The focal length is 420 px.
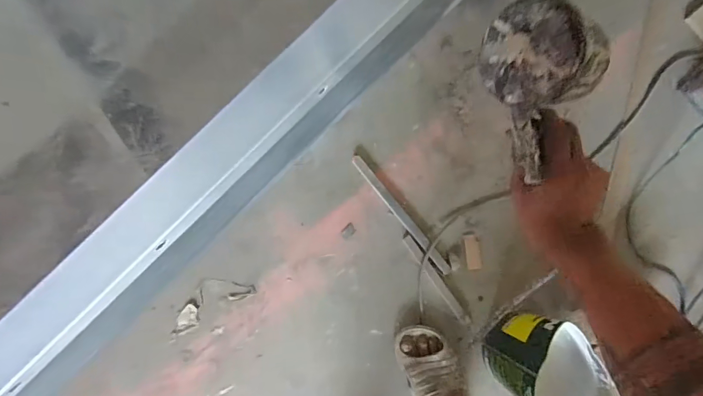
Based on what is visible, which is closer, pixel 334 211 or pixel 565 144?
pixel 565 144

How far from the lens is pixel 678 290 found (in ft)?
2.99

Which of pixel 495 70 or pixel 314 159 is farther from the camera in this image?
pixel 314 159

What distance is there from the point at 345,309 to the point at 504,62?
676mm

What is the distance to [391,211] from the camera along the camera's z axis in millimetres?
894

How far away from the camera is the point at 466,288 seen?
89.8 cm

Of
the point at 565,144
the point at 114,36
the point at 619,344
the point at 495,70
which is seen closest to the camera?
the point at 495,70

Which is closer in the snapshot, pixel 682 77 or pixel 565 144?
pixel 565 144

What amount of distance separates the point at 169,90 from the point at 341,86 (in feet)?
1.46

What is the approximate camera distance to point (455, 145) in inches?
36.96

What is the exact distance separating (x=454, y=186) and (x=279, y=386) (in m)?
0.57

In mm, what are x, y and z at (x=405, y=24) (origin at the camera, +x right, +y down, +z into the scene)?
(84, -269, 649)

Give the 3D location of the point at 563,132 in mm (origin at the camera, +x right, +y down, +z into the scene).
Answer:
(216, -66, 426)

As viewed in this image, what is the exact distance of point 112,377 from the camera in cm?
82.8

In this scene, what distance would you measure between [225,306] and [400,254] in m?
0.38

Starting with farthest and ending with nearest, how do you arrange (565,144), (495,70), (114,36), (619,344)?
(114,36)
(565,144)
(619,344)
(495,70)

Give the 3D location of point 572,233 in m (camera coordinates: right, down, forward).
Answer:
(0.224, 0.035, 0.423)

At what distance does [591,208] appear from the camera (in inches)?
16.58

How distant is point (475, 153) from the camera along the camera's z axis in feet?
3.04

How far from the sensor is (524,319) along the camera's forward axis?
0.81 meters

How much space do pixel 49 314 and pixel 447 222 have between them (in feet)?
2.33

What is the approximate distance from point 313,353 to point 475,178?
0.51m

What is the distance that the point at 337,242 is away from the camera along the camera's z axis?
0.89 meters
